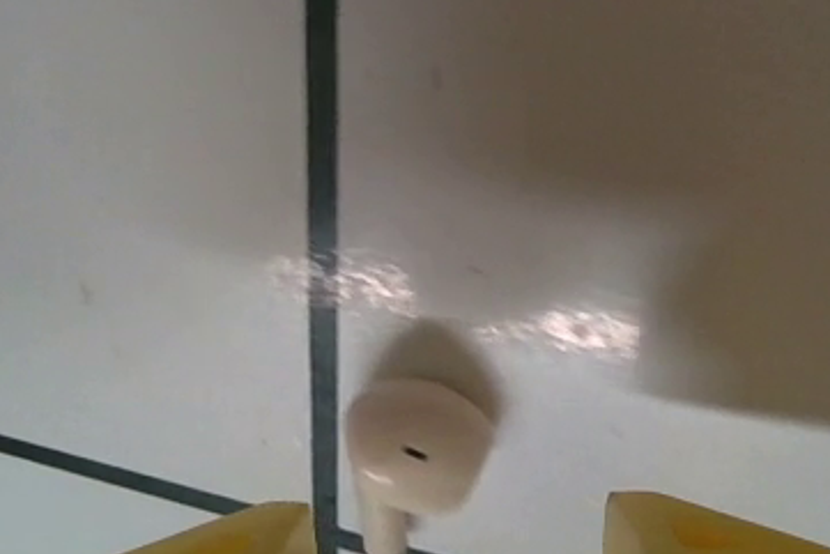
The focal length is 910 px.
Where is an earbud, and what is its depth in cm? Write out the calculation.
Location: (419, 440)
Edges: (355, 476), (486, 453)
Size in pixels = √((486 - 355)² + (476 - 453)²) = 133 px
Real size ≈ 1.7 cm
Distance = focal length · real size / size in pixels = 910 · 1.7 / 133 = 11.6 cm
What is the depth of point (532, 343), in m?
0.107
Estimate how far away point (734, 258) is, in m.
0.095
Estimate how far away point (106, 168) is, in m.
0.115
